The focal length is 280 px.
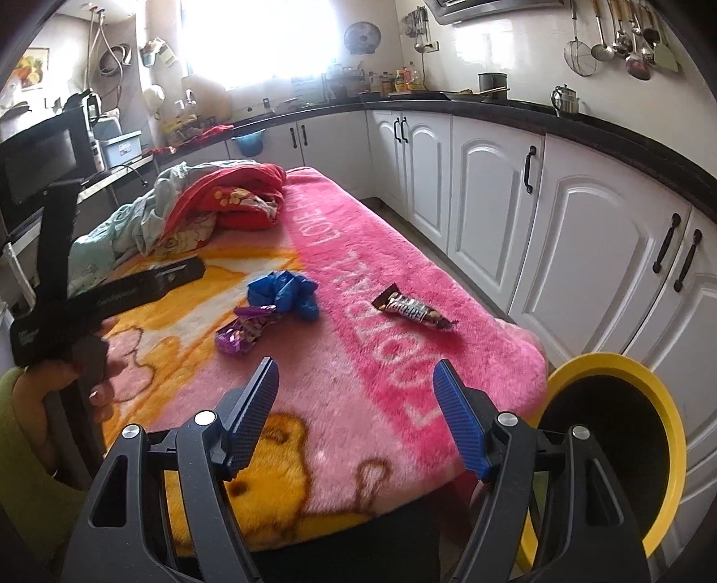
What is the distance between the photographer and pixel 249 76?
4.751ft

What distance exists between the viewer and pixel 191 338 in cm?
26.7

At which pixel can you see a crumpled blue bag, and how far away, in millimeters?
(285, 291), 253 millimeters

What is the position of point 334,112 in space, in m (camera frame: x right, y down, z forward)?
(-0.131, -1.071, 1.365)

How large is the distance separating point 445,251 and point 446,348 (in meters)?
1.005

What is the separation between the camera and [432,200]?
1121 mm

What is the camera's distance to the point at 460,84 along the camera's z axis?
1.242 m

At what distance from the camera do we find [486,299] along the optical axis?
0.976m

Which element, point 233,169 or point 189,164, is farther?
point 189,164

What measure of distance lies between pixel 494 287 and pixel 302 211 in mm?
718

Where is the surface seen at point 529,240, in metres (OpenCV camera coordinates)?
(0.486, -0.152, 0.652)

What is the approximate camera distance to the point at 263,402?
0.102m

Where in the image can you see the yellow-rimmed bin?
[628,448]

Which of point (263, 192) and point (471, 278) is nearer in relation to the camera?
point (263, 192)

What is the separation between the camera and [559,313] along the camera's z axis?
23.77 inches

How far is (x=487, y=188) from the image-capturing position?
75.4 centimetres

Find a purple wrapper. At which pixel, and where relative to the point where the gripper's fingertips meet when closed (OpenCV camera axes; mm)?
(244,330), offset (-110, -2, 125)

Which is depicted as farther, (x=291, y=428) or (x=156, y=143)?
(x=156, y=143)

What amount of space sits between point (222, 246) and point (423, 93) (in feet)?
3.589

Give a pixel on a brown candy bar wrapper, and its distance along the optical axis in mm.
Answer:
(414, 310), 249 mm

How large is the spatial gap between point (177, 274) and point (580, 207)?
719 millimetres
